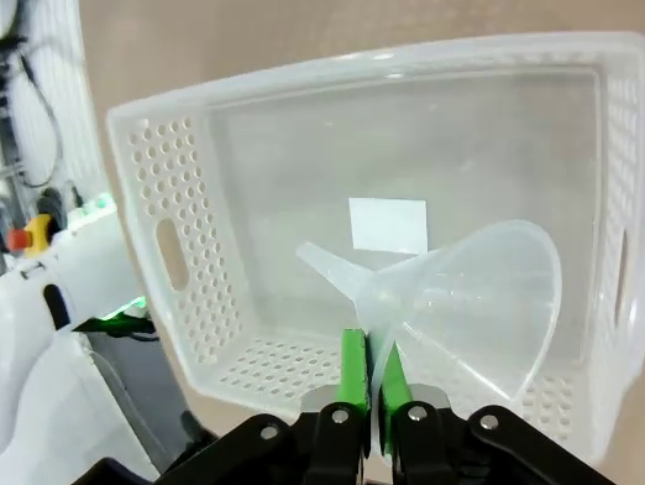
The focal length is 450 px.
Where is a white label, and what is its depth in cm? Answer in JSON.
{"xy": [386, 224], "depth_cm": 28.3}
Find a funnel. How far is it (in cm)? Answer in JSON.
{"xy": [468, 308], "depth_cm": 28.3}
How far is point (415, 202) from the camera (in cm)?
26.9
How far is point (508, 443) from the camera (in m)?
0.09
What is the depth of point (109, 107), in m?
0.34
